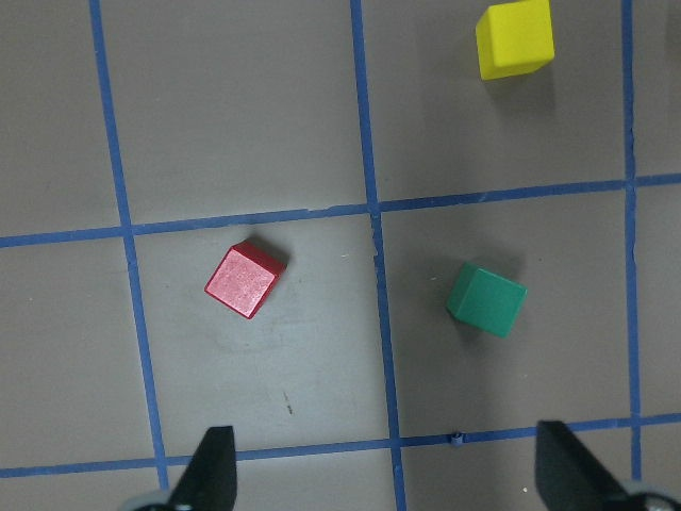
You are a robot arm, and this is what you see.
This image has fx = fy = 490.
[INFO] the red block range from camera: 43.1 centimeters
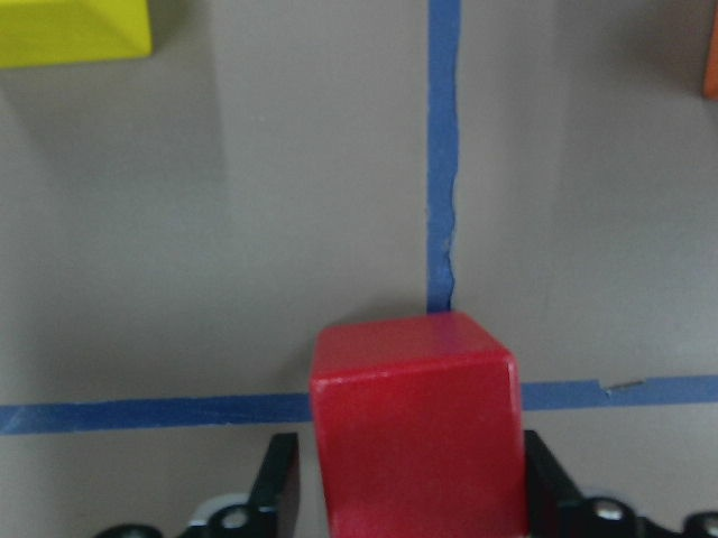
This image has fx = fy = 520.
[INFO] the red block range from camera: 12.3 centimeters
